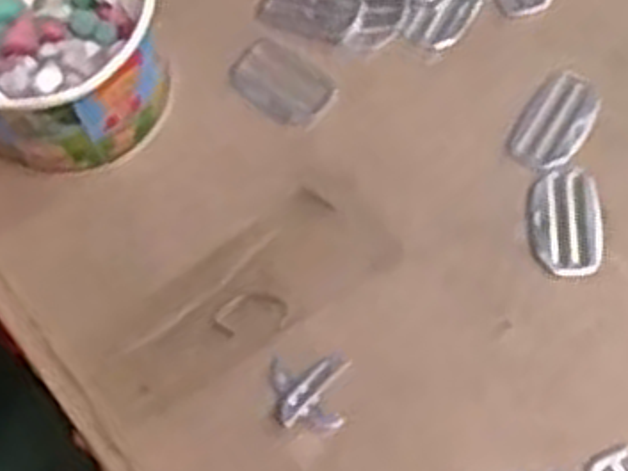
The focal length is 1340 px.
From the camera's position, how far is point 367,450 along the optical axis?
50.7 centimetres

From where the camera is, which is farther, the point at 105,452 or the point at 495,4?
the point at 495,4

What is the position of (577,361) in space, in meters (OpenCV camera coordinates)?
(0.101, 0.049, 0.510)

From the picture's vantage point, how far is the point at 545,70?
0.561 m

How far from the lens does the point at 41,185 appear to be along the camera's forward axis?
566 mm

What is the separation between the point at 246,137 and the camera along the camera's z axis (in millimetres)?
563

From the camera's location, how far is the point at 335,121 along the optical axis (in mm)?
557

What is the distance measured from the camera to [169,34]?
0.585 m

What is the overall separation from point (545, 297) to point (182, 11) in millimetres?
204

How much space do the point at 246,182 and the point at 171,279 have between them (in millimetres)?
50

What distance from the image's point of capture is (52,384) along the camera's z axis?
53.2 cm

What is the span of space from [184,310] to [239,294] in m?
0.022

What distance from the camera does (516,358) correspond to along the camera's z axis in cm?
51.5

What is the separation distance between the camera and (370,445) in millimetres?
508

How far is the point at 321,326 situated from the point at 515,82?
133 mm

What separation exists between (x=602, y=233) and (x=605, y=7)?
0.108 m

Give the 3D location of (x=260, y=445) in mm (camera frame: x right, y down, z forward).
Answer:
(-19, 78, 513)

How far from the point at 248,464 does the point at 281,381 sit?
1.31 inches

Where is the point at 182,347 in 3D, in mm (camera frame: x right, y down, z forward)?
(-50, 43, 531)

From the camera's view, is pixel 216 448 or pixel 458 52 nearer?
pixel 216 448

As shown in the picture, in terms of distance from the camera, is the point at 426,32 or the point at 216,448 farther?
the point at 426,32
